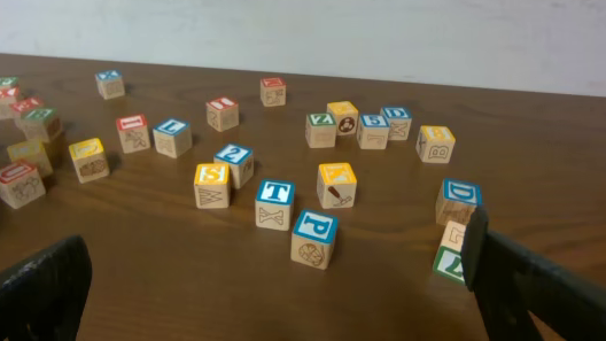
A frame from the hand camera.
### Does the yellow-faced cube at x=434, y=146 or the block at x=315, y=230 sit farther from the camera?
Of the yellow-faced cube at x=434, y=146 and the block at x=315, y=230, the camera is farther from the yellow-faced cube.

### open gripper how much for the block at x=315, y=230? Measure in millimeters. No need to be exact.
For the block at x=315, y=230, the width is 31 mm.

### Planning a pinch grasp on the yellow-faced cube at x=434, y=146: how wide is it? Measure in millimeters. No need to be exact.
The yellow-faced cube at x=434, y=146 has a width of 38 mm.

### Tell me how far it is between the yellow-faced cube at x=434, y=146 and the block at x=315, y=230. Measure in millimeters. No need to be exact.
The actual distance between the yellow-faced cube at x=434, y=146 and the block at x=315, y=230 is close to 197 mm.

